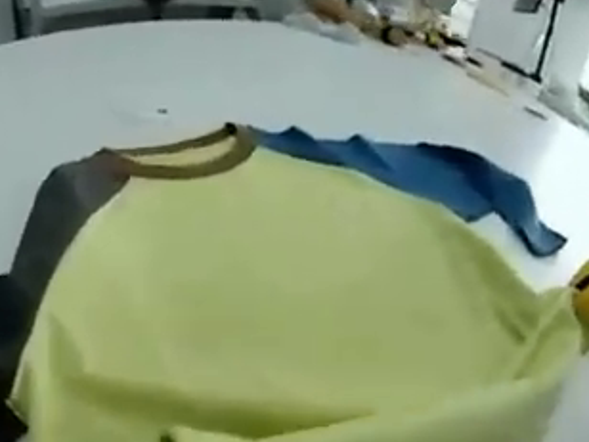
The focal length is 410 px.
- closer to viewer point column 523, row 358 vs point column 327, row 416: point column 327, row 416
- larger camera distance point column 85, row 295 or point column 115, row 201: point column 115, row 201
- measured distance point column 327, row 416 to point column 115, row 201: 0.189 meters
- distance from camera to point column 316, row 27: 1.092 meters
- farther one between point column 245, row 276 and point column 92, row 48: point column 92, row 48
